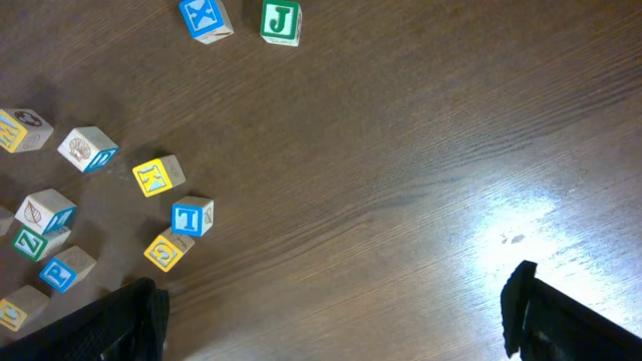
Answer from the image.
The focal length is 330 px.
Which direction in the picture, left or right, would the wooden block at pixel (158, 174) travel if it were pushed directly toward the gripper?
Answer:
right
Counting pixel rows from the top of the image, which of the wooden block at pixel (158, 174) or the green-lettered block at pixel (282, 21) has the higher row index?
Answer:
the wooden block
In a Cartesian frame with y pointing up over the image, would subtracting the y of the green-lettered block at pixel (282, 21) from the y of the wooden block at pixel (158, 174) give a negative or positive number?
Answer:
negative
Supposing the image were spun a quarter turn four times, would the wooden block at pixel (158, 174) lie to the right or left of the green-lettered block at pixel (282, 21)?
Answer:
left
